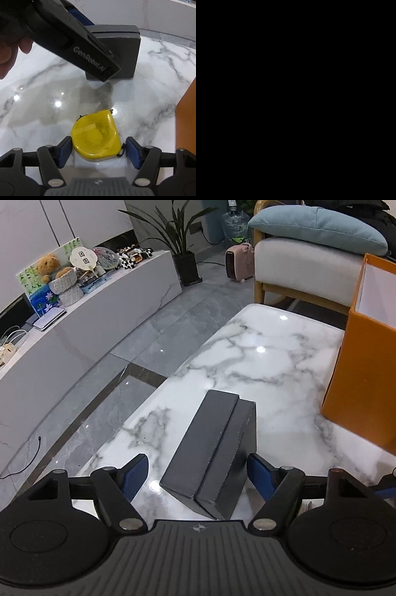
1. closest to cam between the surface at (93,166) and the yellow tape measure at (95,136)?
The yellow tape measure at (95,136)
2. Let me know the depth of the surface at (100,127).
Around 13.4 cm
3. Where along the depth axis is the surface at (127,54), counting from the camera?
Around 18.0 cm
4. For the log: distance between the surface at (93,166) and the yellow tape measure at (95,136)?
Around 4.6 cm
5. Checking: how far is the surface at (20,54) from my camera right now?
Around 27.3 cm
